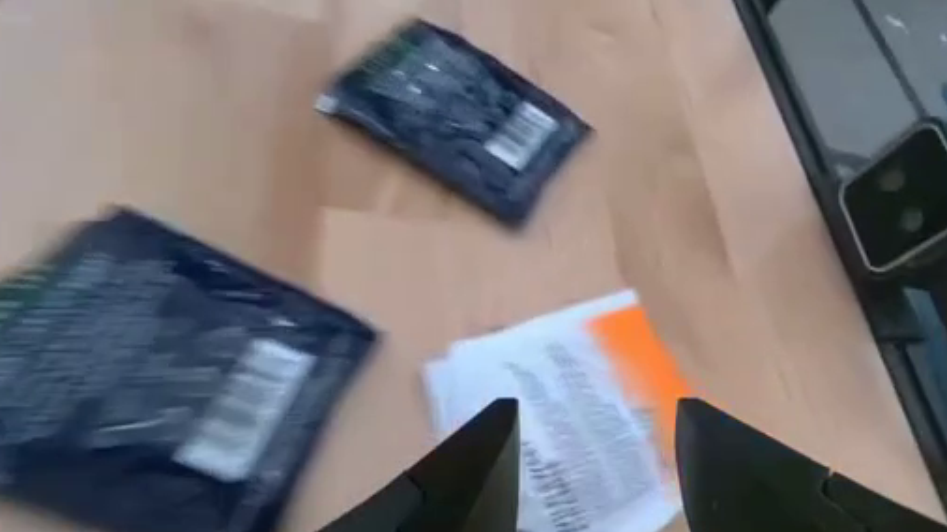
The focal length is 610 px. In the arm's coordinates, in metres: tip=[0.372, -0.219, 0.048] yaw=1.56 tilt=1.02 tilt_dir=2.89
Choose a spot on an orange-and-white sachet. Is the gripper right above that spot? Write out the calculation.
Orange-and-white sachet: at (569, 441)
Going straight down, the gripper lands at: (522, 506)
Error right in the picture ≈ 0.013 m
Error up in the picture ≈ 0.018 m
Picture right, in the arm's axes = (cos(yaw), sin(yaw)) = (cos(1.56), sin(1.56)) = (0.011, 1.000)
Picture up, in the arm's axes = (-sin(yaw), cos(yaw)) = (-1.000, 0.011)
Move = error right · picture right + error up · picture up = 0.013 · (0.011, 1.000) + 0.018 · (-1.000, 0.011) = (-0.018, 0.013) m
Goal = tip + move = (0.372, -0.219) + (-0.018, 0.013) = (0.354, -0.206) m
Length of the move = √((-0.018)² + 0.013²) = 0.022 m
Lined up (within 0.02 m)? 0.022 ≥ 0.02, so no
